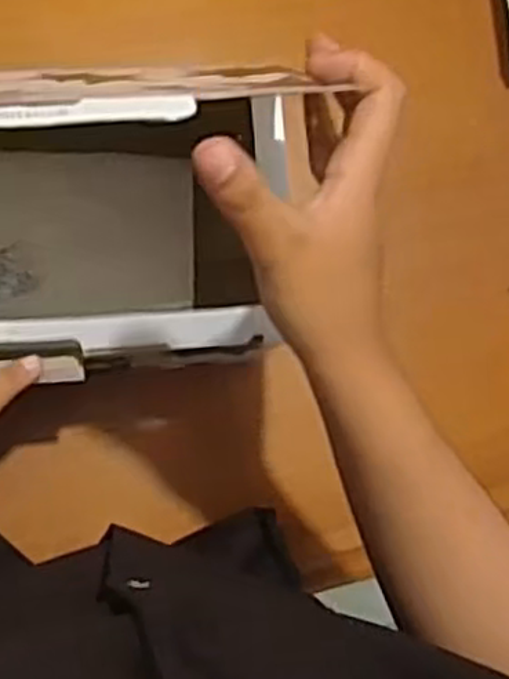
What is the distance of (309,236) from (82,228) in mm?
211

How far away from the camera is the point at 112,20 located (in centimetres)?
64.7

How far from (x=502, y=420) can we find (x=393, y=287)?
0.115 metres

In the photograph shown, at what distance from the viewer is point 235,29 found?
2.134ft

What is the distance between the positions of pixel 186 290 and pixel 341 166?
0.184m

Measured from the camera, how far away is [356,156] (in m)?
0.388

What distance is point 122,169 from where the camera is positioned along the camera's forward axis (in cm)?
55.2

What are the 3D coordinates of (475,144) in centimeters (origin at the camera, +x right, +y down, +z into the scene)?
(14.4, -12.5, 65.2)

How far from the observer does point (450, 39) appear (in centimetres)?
65.0

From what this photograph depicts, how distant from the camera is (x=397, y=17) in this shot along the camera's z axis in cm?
64.9

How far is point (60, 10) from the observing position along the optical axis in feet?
2.099

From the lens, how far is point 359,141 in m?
0.391

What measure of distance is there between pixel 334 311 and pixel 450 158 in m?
0.303

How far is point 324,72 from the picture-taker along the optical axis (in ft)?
1.326

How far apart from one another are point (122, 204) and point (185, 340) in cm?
11.0

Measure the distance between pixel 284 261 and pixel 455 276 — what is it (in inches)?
11.93

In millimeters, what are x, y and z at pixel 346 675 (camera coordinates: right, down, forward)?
(29, 107, 286)

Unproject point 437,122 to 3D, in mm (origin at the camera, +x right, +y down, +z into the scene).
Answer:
(119, -140, 650)
